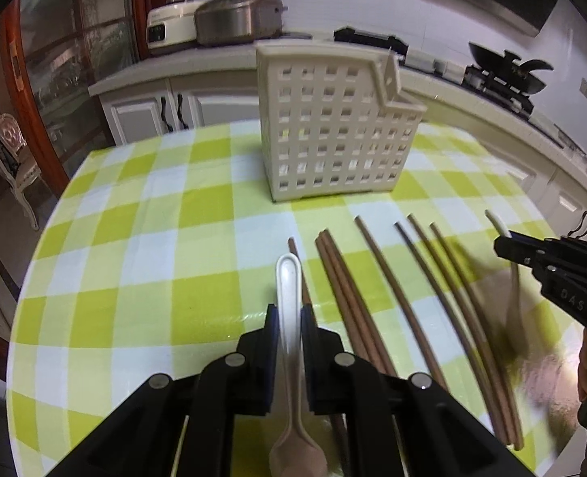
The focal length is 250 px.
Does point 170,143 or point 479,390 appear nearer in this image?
point 479,390

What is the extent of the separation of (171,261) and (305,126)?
0.161 metres

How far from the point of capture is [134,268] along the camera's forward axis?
0.640 ft

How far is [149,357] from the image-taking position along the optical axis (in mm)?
146

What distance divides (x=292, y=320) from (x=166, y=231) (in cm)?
16.7

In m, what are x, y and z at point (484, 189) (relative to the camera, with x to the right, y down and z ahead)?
(0.295, -0.080, 0.299)

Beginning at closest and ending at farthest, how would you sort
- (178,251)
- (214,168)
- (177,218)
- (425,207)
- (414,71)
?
(178,251)
(177,218)
(425,207)
(214,168)
(414,71)

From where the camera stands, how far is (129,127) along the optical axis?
70.5 centimetres

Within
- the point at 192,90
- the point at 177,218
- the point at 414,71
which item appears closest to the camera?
the point at 177,218

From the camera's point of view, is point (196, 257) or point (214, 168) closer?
point (196, 257)

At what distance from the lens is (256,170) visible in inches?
11.31

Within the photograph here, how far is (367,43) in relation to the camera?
531mm

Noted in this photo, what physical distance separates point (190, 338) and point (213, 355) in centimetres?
2.2

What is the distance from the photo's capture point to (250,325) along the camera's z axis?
0.169 metres

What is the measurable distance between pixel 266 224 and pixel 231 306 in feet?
0.283

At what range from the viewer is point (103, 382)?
0.126m

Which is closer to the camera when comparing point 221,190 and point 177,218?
point 177,218

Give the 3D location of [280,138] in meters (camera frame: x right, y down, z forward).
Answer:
(-0.010, -0.082, 0.193)

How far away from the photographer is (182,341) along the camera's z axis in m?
0.158

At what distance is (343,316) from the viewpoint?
0.174 m

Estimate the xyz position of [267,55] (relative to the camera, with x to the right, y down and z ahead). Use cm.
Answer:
(-1.7, -12.4, 13.5)

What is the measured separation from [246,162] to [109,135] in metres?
1.102

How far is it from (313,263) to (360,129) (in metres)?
0.125
